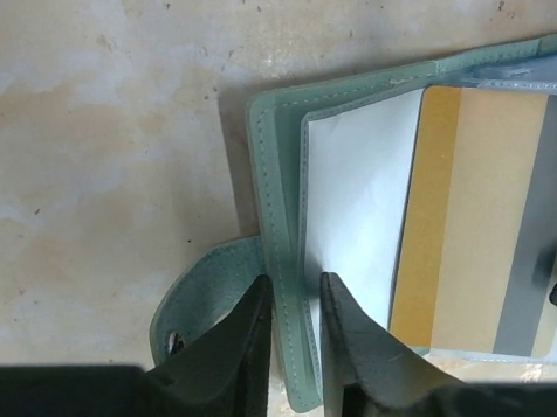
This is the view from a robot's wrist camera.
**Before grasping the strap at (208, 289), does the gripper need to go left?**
yes

